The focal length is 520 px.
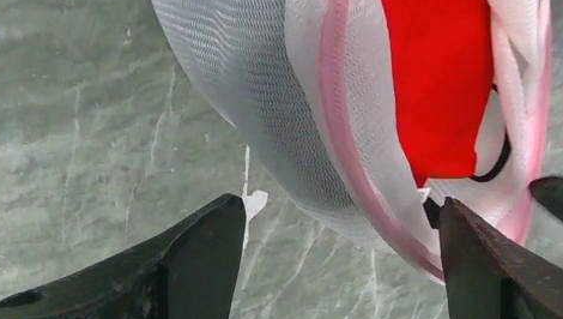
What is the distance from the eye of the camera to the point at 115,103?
0.669ft

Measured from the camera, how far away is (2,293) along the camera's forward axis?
214 mm

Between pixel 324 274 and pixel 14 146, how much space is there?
0.164 metres

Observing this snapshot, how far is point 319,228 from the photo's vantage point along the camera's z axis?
0.899ft

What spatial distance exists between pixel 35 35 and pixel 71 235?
0.256 ft

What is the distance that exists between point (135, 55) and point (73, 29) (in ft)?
0.072

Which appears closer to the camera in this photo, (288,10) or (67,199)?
(288,10)

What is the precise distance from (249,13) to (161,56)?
94 millimetres

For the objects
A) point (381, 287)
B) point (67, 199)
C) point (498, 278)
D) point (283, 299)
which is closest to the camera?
point (498, 278)

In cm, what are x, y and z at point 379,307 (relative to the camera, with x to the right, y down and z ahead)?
(6.2, 9.3, 32.3)

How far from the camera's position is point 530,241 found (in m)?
0.379

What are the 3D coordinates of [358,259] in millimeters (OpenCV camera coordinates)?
(46, 58, 297)

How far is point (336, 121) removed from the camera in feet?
0.391

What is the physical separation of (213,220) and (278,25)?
47 millimetres

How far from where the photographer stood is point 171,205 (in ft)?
0.759

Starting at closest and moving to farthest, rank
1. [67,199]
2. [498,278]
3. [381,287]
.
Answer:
[498,278] < [67,199] < [381,287]

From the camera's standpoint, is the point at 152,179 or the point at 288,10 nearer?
the point at 288,10

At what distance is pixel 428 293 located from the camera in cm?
34.2

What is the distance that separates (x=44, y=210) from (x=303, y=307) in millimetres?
145

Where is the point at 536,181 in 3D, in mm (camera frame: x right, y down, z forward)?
(84, 7, 159)

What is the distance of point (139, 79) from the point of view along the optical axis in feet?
0.670

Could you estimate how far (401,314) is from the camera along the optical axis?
33.6cm
